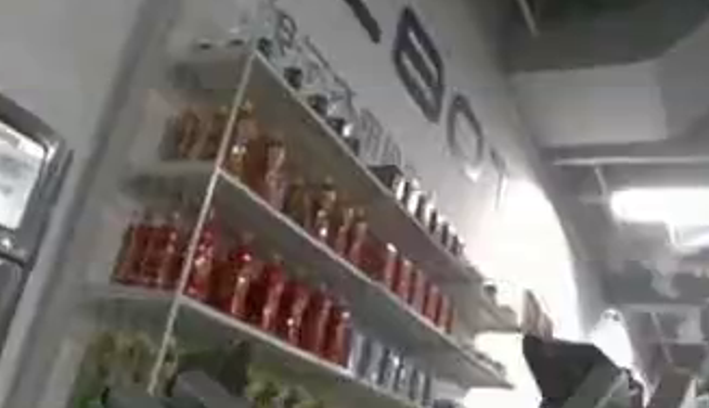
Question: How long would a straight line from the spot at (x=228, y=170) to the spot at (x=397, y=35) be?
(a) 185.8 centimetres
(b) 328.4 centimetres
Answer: a

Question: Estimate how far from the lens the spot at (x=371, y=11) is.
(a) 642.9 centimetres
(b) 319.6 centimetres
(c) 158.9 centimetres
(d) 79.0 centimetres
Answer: b

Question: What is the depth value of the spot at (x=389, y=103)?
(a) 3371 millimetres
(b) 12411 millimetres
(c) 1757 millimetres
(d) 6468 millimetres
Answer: a

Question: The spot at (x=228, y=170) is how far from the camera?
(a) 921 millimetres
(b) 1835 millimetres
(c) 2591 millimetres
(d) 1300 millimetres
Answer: b

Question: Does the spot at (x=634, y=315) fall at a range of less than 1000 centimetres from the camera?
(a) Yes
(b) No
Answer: a

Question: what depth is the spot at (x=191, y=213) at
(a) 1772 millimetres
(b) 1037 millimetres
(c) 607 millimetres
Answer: a

